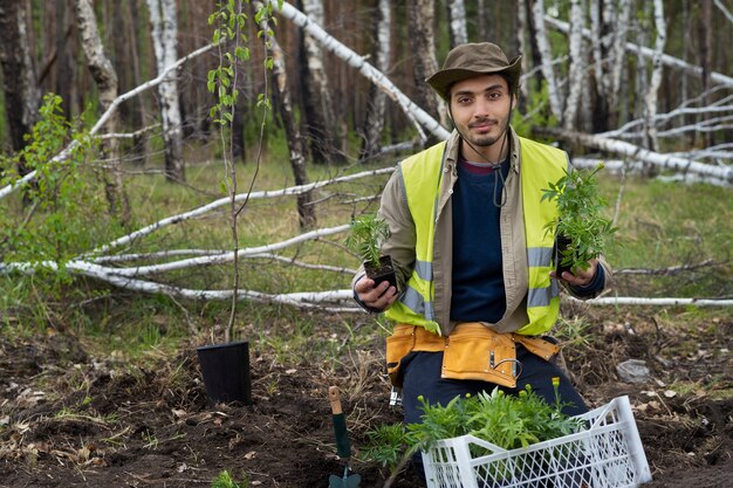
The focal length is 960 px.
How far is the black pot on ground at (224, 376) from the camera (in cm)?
438.3
